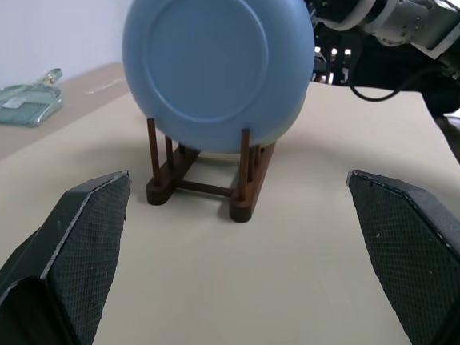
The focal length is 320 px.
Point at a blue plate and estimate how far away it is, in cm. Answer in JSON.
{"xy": [195, 81], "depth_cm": 28.5}
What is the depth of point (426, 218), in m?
0.067
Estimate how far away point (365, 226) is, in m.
0.092
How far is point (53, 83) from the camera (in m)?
0.726
